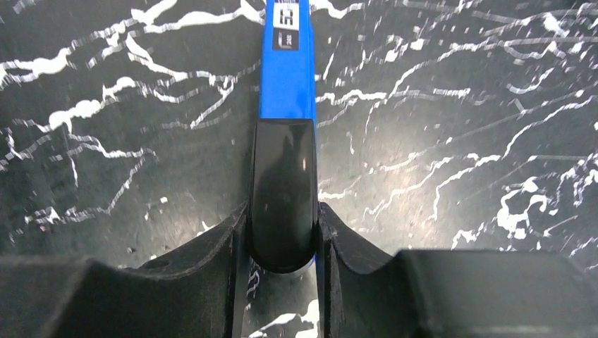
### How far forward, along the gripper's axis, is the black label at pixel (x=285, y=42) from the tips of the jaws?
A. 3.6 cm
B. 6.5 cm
B

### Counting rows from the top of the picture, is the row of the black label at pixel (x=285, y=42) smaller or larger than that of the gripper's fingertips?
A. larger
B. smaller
B

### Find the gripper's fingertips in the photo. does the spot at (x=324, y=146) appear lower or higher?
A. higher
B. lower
A

